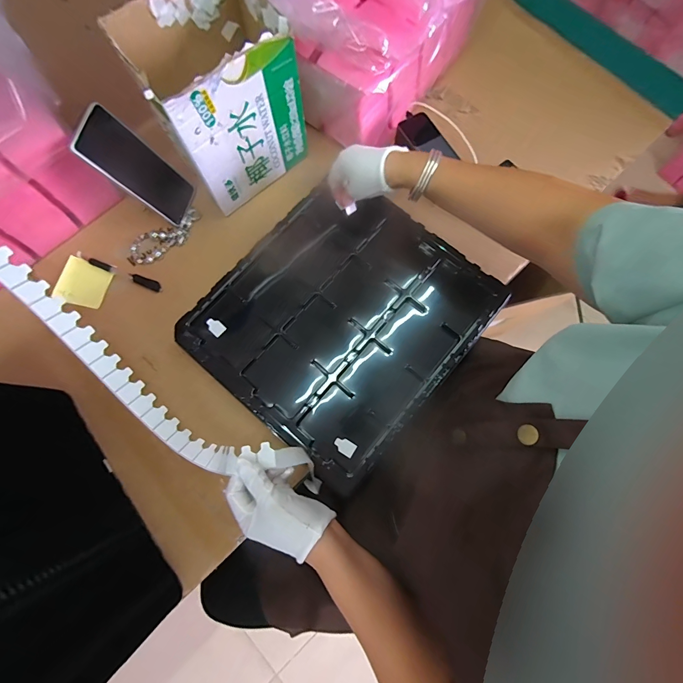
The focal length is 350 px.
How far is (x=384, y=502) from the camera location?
49.2cm

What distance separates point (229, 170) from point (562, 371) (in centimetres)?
49.5

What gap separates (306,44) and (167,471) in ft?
2.043

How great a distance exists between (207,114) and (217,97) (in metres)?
0.022

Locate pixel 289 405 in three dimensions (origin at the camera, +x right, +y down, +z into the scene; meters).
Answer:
(-0.071, 0.088, 0.481)

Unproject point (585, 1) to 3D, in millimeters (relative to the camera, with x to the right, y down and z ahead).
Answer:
(1014, -1415, 1465)

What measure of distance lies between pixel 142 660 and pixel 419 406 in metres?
1.227

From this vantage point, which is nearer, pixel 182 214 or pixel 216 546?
pixel 216 546

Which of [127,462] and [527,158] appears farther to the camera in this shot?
[527,158]

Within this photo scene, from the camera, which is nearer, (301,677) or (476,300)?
(476,300)

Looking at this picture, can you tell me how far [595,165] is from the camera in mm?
608

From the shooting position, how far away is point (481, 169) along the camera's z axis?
396 millimetres

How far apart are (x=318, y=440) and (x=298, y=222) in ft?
1.064

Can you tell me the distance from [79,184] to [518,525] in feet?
2.269

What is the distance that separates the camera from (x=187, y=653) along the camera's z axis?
41.43 inches

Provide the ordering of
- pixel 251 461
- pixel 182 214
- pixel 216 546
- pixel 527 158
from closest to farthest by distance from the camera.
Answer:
pixel 251 461, pixel 216 546, pixel 182 214, pixel 527 158

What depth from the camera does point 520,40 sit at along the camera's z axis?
64.9 cm

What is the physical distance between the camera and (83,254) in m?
0.560

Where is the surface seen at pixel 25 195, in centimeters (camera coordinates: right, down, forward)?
(-43.0, -19.9, 47.9)

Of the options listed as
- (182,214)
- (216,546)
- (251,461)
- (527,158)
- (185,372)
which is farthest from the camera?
(527,158)

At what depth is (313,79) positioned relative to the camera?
0.524 m

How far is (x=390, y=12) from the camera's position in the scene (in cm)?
47.4

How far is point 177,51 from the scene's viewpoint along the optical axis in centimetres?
46.9
